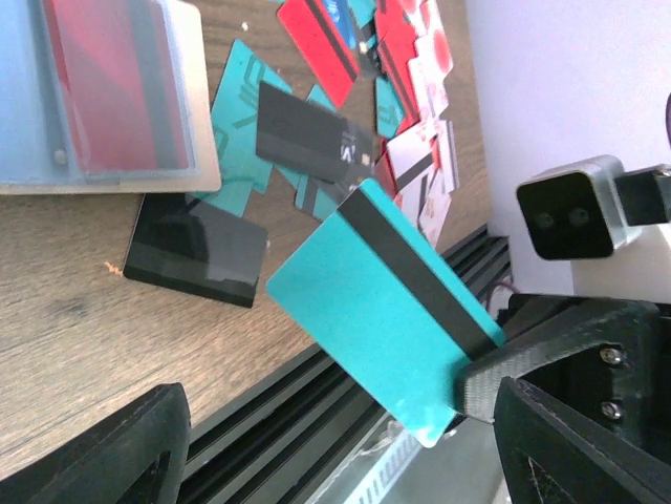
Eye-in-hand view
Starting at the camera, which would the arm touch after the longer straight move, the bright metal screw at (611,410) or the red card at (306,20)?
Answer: The red card.
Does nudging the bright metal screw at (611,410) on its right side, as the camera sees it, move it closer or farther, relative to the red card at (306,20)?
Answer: Closer.
